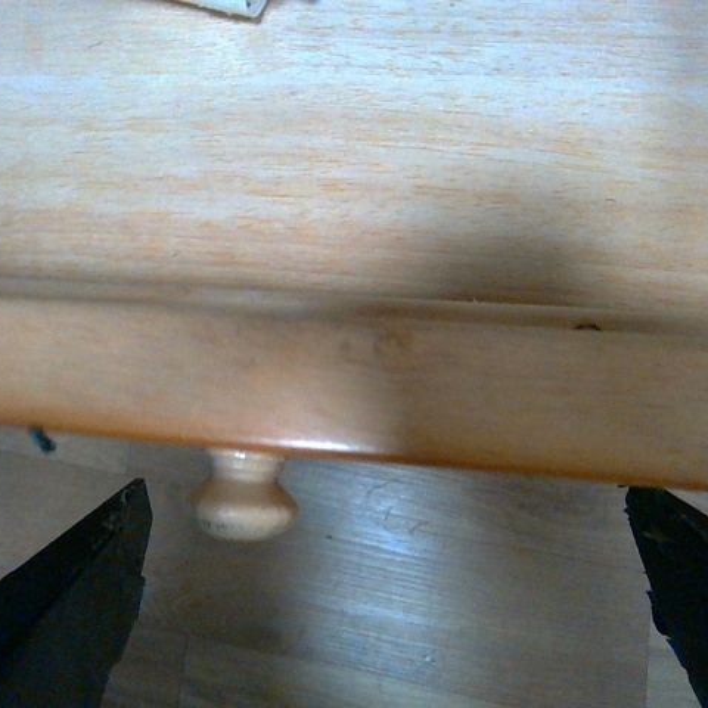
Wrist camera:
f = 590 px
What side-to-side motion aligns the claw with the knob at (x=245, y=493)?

0.025 meters left, approximately.

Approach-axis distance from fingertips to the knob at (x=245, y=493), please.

Approx. 0.009 meters.

